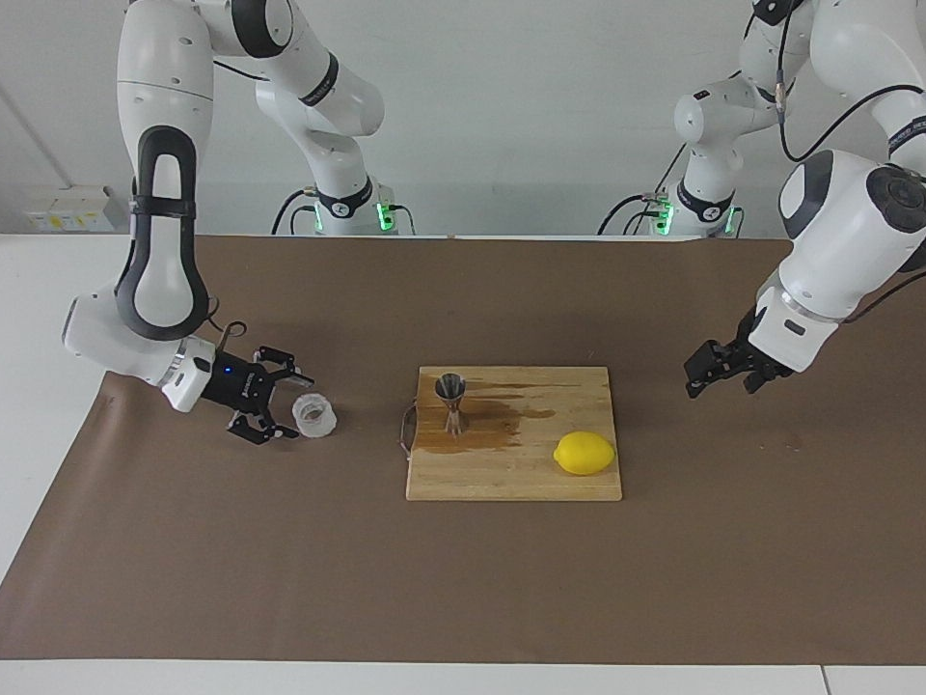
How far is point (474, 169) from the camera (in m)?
1.863
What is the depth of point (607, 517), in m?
0.896
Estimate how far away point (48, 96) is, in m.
1.624
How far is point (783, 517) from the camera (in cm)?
89.8
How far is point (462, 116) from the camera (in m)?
1.706
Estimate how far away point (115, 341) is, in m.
0.768
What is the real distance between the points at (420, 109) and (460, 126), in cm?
12.5
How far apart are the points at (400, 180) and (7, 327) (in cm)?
110.9
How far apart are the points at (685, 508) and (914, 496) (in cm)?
36.4
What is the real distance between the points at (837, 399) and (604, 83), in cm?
106.7
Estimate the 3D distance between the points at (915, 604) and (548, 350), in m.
0.662
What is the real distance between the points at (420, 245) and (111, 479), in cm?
68.0
